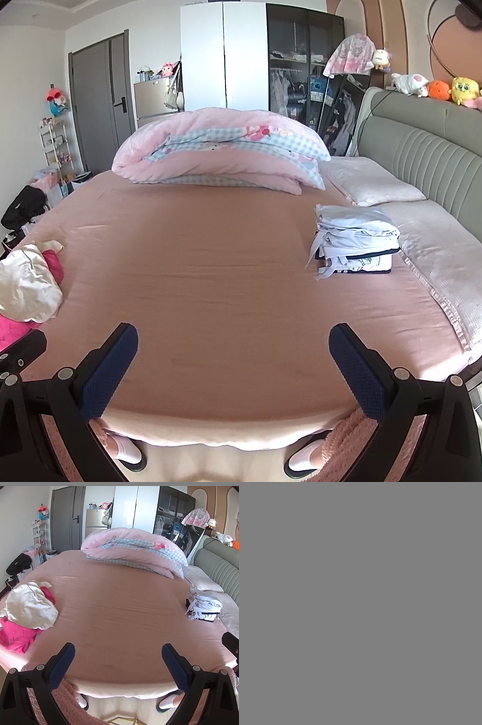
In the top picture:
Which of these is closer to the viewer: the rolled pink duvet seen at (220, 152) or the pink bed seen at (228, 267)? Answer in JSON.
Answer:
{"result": "pink bed"}
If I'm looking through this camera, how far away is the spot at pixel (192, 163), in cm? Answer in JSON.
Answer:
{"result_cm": 88.5}
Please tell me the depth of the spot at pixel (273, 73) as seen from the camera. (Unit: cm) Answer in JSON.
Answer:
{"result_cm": 175.7}
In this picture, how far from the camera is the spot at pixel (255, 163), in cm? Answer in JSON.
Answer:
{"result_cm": 86.4}
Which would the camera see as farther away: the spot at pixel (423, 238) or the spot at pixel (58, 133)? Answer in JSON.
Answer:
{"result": "spot at pixel (58, 133)"}
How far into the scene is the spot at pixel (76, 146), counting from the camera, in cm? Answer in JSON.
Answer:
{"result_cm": 227.2}
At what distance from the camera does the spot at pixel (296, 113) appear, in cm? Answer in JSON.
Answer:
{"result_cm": 194.6}
